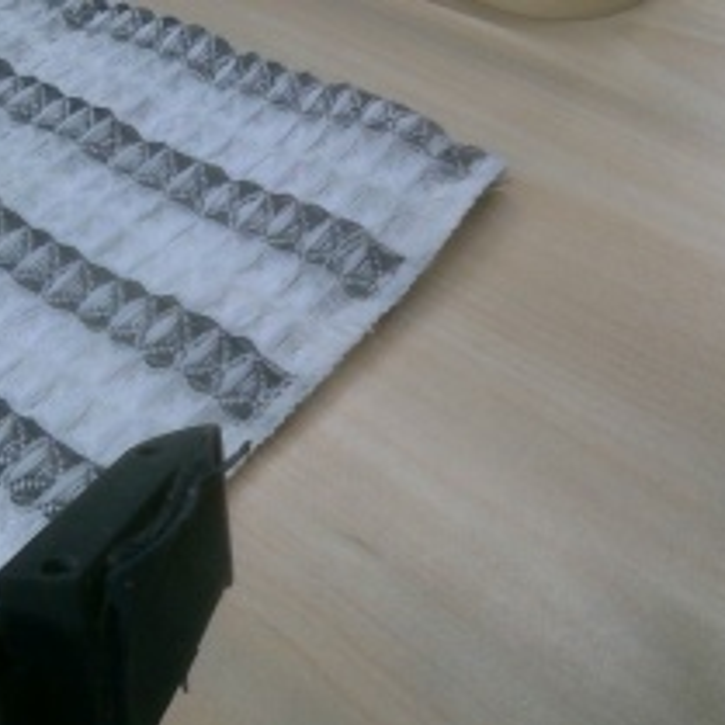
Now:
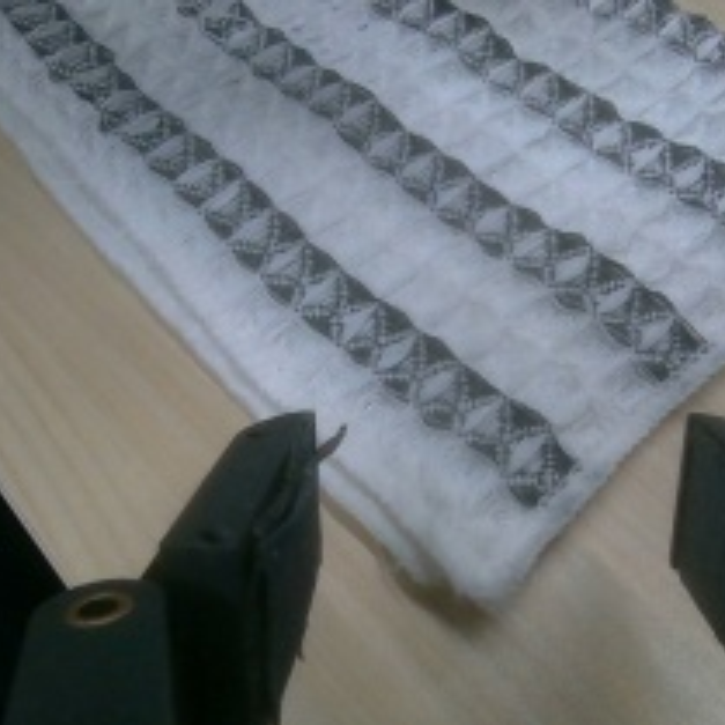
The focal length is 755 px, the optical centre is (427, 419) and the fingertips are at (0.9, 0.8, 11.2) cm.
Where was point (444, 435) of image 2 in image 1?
[28, 511]
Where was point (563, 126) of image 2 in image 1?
[175, 196]
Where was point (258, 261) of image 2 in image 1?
out of view
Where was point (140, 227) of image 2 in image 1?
out of view
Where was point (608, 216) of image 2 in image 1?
[209, 273]
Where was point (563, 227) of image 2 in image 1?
[163, 291]
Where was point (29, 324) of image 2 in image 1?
out of view
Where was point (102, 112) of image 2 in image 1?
out of view
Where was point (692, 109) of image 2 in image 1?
[289, 159]
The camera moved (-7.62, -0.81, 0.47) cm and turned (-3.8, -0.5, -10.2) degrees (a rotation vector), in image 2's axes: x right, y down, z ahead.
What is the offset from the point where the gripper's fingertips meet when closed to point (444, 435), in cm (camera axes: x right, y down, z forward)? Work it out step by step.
In image 1: (28, 511)
Lens distortion: small
Without the rotation = (28, 511) rotated by (3.8, 0.5, 10.2) degrees = (32, 390)
Shift in x = 32 - 444 = -412 px
Pixels from centre = 32 - 427 = -395 px
Depth = (focal length * move right - pixels from centre * move ahead) / shift = (755 * (-7.62) - (-395) * 0.47) / (-412) = (-5753.1 - (-185.65)) / (-412) = -5567.45 / (-412) = 13.5 cm
Right of the camera = (x - centre x) * depth / focal length = (444 - 427) * 13.5 / 755 = 0.3 cm
Down from the camera = (y - centre y) * depth / focal length = (435 - 419) * 13.5 / 755 = 0.3 cm
From the fingertips = (right, down, depth) - fingertips = (0.3, 0.3, 13.5) - (0.9, 0.8, 11.2) = (-0.6, -0.5, 2.3) cm
Between the fingers? no
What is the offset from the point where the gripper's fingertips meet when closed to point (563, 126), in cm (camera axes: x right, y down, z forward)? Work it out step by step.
In image 1: (175, 196)
Lens distortion: small
Without the rotation = (175, 196) rotated by (3.8, 0.5, 10.2) degrees = (225, 99)
Shift in x = 225 - 563 = -338 px
Pixels from centre = 225 - 427 = -202 px
Depth = (focal length * move right - pixels from centre * move ahead) / shift = (755 * (-7.62) - (-202) * 0.47) / (-338) = (-5753.1 - (-94.94)) / (-338) = -5658.16 / (-338) = 16.7 cm
Right of the camera = (x - centre x) * depth / focal length = (563 - 427) * 16.7 / 755 = 3.0 cm
Down from the camera = (y - centre y) * depth / focal length = (126 - 419) * 16.7 / 755 = -6.5 cm
From the fingertips = (right, down, depth) - fingertips = (3.0, -6.5, 16.7) - (0.9, 0.8, 11.2) = (2.1, -7.3, 5.5) cm
Between the fingers? no
